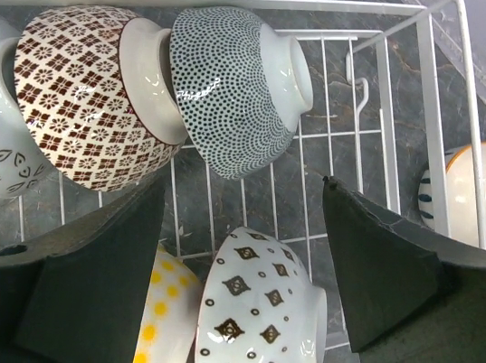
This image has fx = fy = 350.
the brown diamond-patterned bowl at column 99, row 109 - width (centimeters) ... 7.1
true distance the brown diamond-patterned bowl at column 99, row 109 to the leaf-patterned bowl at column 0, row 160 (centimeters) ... 5.5
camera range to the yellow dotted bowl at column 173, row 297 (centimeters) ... 19.0
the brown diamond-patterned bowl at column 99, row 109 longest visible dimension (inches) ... 4.0
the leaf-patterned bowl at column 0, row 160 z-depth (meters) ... 0.170
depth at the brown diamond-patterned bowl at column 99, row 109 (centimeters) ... 16.9
